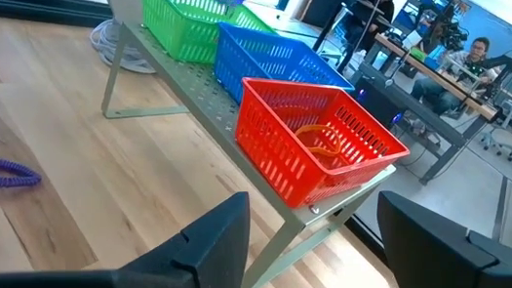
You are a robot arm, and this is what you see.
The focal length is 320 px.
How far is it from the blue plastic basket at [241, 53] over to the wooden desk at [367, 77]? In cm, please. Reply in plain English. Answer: My estimate is 278.6 cm.
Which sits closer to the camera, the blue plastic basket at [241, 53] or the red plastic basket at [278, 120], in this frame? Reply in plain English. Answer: It looks like the red plastic basket is nearer.
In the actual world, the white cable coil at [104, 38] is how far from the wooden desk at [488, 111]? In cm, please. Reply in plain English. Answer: 275.7 cm or so.
